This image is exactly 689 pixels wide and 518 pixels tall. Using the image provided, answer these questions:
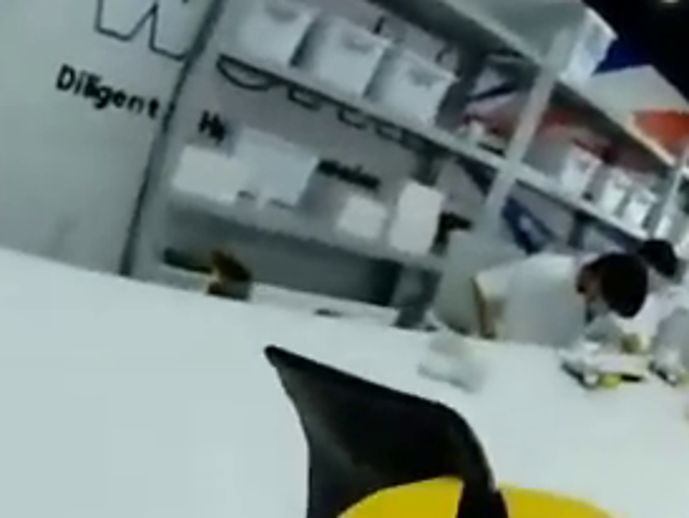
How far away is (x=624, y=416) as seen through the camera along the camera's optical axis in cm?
101.0

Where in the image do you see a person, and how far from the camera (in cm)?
(579, 300), 165.2 cm

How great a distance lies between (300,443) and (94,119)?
6.917 feet

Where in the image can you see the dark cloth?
[378, 436]

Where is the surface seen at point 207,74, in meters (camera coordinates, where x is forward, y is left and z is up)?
(1.783, 0.513, 0.634)

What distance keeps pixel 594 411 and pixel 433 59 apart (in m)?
2.34

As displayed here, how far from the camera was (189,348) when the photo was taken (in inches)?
28.71

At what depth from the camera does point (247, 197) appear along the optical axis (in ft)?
7.40

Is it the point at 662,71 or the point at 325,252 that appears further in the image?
the point at 662,71

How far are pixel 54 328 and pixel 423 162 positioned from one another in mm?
2625

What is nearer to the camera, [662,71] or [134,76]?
[134,76]

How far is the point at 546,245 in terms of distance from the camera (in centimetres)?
363.1

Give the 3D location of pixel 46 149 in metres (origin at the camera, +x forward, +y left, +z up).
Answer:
(2.127, 1.390, 0.462)

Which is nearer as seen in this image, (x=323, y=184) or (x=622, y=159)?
(x=323, y=184)

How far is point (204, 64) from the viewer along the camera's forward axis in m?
1.77

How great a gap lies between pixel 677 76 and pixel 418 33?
2816 mm

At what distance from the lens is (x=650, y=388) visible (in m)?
1.29

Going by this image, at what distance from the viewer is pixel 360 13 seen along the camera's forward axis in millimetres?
2548

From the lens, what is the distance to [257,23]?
1.85m
